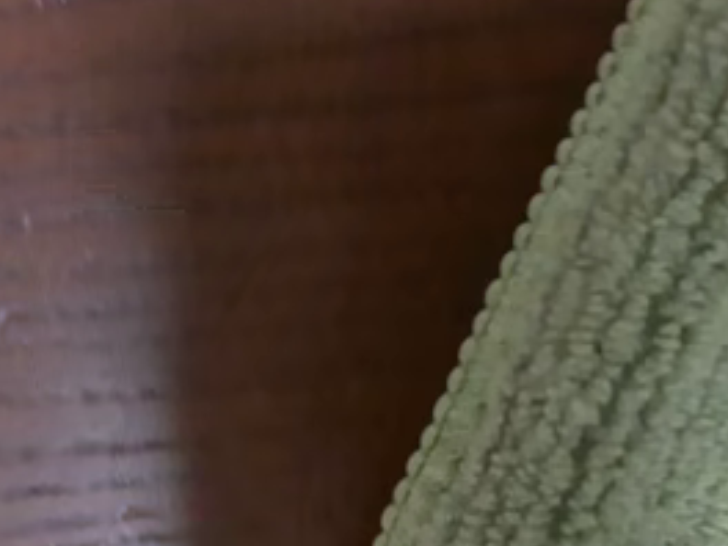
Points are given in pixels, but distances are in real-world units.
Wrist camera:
> Point (379, 249) is how far from point (335, 244)? A rough figure will do. Spell it out.
four millimetres
> Tell me the distance from the camera to point (274, 139). A rough figure will do. Spell it out.
eighty-one millimetres
> If you measured straight from point (483, 376) to point (403, 158) with a ruler, what would you get? A rough figure will do. Spell it out.
twenty-one millimetres
> Along the viewing direction, how far away is point (379, 249)? A rough figure will do. Spell it out.
eighty-two millimetres
> Give me the range from the camera to point (335, 244). A rough figure will do. Spell it out.
eighty-two millimetres
> For this image, determine the depth of point (403, 158). A rough figure will do. Spell it out.
eighty millimetres
> Please compute the straight-line distance between point (274, 139) and point (288, 26). A rough figure will do. Spell it out.
nine millimetres
